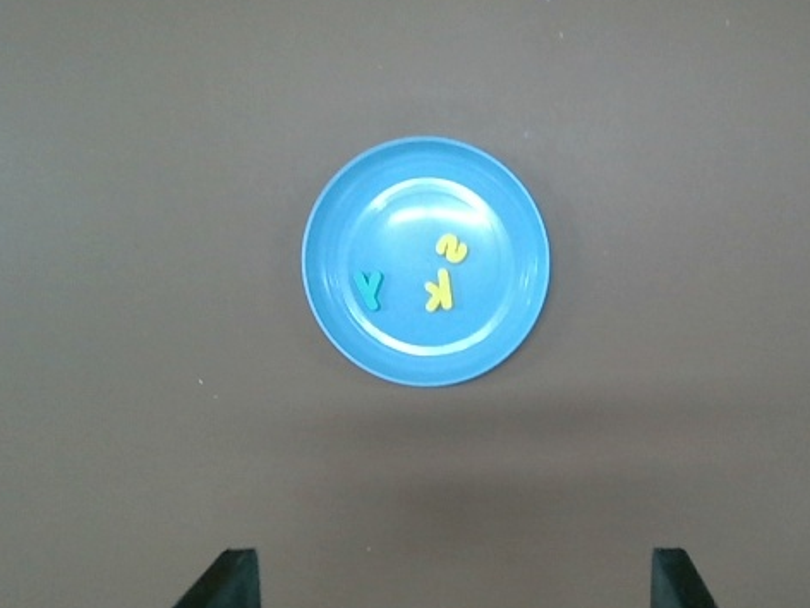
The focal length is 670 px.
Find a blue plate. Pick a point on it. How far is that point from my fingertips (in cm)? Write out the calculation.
Where the fingertips would meet: at (457, 563), depth ≈ 16.4 cm
Blue plate: at (428, 261), depth ≈ 54.7 cm
Ahead = object depth - fingertip depth = 54.7 - 16.4 = 38.3 cm
Right of the fingertips ≈ -4.8 cm
Down from the fingertips ≈ -10.3 cm
Straight-line distance = √(ahead² + right² + down²) = √(38.3² + (-4.8)² + (-10.3)²) = 40.0 cm
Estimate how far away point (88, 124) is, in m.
0.547
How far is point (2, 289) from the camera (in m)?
0.558
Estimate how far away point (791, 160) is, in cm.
54.5
